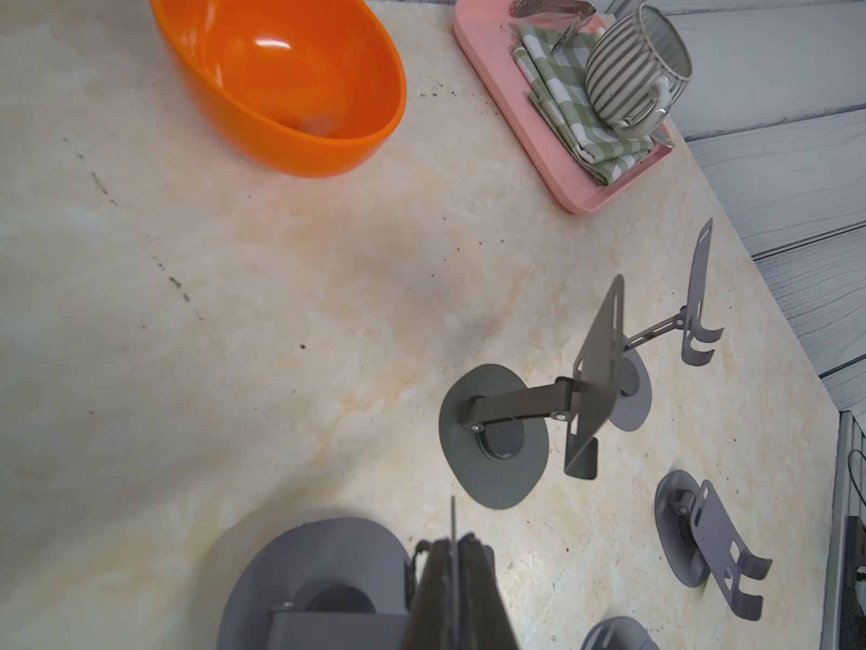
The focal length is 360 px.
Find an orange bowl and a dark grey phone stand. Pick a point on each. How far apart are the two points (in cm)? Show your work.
Orange bowl: at (290, 71), depth: about 20.2 cm
Dark grey phone stand: at (701, 543), depth: about 28.2 cm
Gap across the image: about 40.3 cm
Depth gap = 28.2 - 20.2 = 8.0 cm
Distance = sqrt(gap across the image^2 + depth gap^2) = sqrt(40.3^2 + 8.0^2) = 41.1 cm
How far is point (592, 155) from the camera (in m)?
0.362
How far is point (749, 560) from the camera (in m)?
0.309
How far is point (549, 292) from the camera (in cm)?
30.1
